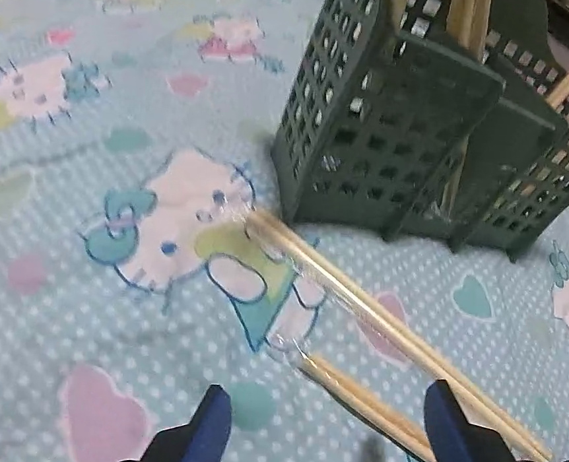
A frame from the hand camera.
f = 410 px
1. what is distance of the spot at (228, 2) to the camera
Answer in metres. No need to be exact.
0.40 metres.
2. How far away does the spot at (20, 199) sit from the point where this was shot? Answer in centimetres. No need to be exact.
16 centimetres.
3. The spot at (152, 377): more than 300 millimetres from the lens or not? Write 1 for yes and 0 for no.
0
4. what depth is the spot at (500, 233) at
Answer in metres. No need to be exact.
0.23 metres.
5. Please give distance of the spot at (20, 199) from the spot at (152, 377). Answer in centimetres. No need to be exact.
10 centimetres.
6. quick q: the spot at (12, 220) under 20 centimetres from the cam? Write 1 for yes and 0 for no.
1
